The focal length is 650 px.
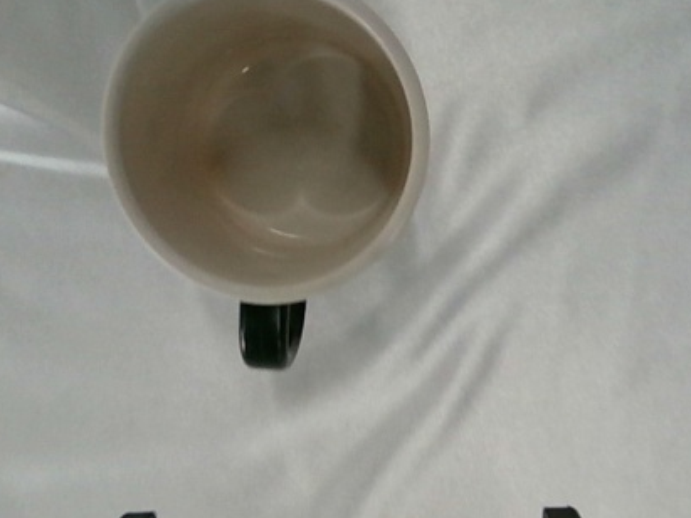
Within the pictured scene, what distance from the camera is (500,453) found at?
0.283 meters

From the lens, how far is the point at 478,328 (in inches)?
10.84

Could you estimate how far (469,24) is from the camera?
0.845 ft

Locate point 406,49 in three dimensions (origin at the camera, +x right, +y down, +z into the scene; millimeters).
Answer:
(24, -83, 260)

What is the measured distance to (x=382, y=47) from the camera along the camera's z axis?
0.252 meters

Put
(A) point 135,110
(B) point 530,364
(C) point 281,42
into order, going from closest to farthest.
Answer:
(A) point 135,110, (C) point 281,42, (B) point 530,364

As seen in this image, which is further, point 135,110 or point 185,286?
point 185,286

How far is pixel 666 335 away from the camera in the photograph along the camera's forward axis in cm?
27.1

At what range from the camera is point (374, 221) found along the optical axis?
10.47 inches

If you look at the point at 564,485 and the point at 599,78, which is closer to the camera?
the point at 599,78

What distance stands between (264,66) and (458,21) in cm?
7.8

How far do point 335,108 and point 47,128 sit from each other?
118mm

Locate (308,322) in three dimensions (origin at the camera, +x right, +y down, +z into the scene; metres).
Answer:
(-0.015, 0.027, 0.279)

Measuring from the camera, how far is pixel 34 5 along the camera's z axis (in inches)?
10.58

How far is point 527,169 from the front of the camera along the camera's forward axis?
10.41 inches

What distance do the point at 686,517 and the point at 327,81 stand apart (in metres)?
0.250

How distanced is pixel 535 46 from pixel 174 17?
13.7 centimetres

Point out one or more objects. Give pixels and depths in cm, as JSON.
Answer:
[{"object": "mug", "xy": [268, 128], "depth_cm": 26.4}, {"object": "cloth", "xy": [663, 212], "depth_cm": 26.3}]
